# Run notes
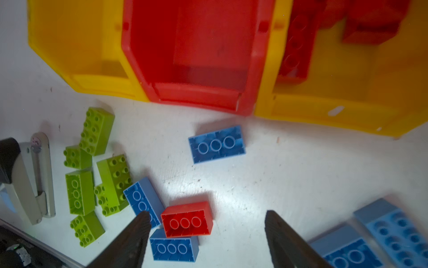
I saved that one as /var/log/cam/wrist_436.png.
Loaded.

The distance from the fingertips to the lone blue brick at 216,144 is 9cm.
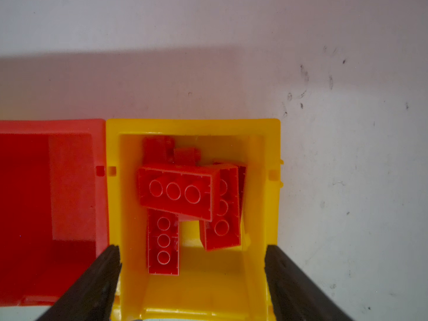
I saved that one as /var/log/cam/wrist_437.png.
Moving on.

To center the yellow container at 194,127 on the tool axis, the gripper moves 0cm right and 4cm up.
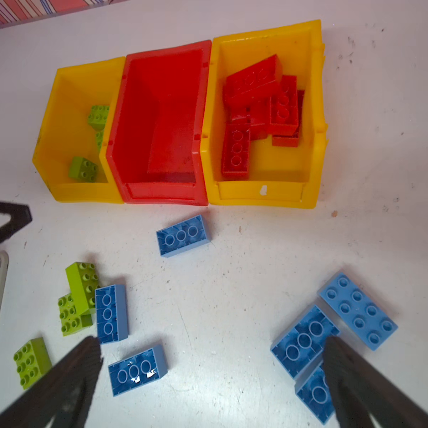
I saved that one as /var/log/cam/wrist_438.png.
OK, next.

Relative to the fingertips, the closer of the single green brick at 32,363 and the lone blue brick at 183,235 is the lone blue brick.
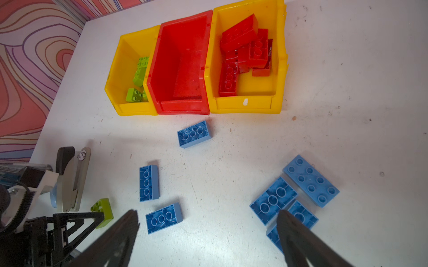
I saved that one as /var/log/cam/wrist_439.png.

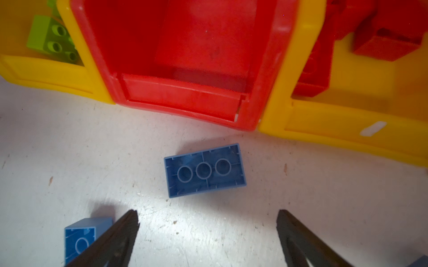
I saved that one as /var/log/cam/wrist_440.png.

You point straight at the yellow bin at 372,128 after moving 10cm right and 5cm up.
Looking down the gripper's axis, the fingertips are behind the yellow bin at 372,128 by 2cm.
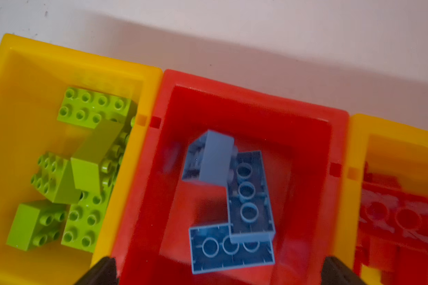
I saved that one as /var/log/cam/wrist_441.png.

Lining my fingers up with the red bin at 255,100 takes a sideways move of 3cm right.
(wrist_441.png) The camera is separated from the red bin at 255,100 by 15cm.
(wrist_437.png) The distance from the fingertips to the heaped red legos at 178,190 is 6cm.
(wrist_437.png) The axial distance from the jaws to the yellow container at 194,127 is 6cm.
